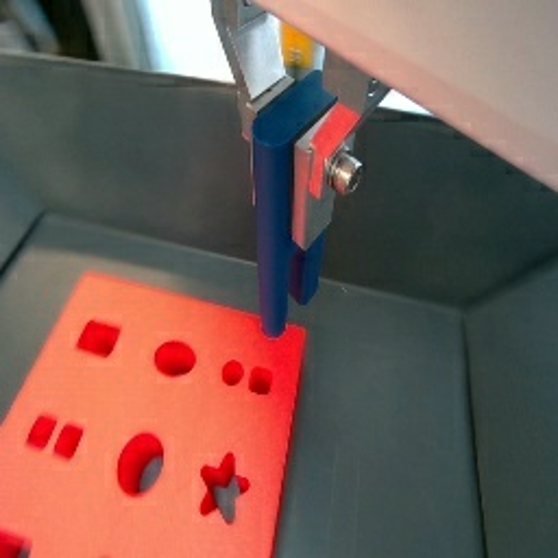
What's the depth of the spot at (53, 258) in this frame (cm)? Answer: The spot at (53, 258) sits about 41.6 cm away.
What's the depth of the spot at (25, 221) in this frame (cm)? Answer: The spot at (25, 221) sits about 43.3 cm away.
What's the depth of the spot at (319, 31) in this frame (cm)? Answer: The spot at (319, 31) sits about 7.6 cm away.
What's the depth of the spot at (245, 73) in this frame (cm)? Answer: The spot at (245, 73) sits about 11.9 cm away.
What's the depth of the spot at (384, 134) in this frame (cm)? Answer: The spot at (384, 134) sits about 30.5 cm away.
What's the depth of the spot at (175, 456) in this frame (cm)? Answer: The spot at (175, 456) sits about 26.0 cm away.
